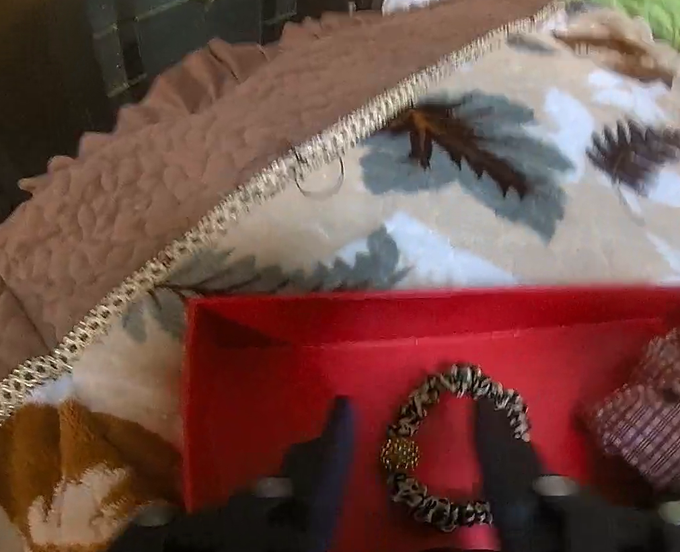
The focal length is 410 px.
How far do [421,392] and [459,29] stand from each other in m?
0.323

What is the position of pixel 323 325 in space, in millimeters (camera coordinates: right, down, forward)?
(-6, 18, 149)

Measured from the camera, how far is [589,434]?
14.1 centimetres

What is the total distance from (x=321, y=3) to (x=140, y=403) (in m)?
0.774

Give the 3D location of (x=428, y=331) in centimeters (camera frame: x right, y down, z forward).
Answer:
(3.4, 2.2, 15.8)

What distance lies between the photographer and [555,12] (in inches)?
14.29

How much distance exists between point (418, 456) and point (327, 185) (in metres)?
0.136

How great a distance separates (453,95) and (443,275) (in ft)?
0.480

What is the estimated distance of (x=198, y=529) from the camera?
2.74 inches

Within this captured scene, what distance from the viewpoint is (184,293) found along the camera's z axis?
0.542 feet

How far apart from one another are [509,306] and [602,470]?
83 mm

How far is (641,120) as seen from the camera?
27.4 cm

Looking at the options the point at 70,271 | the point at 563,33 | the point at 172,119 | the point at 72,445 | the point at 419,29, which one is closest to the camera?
the point at 72,445

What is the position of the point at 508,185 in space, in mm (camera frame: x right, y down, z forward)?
(96, -53, 221)

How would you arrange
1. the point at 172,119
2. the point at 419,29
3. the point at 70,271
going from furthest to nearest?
the point at 419,29, the point at 172,119, the point at 70,271

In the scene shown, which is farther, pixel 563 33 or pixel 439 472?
pixel 563 33

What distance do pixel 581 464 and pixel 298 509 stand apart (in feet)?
0.410

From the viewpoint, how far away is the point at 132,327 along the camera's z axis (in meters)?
0.154

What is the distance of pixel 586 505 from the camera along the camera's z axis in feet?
0.199

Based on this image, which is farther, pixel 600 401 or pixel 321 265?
pixel 321 265

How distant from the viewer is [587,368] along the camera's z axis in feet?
0.521

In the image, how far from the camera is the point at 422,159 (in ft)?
0.750

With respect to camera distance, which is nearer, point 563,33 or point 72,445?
point 72,445
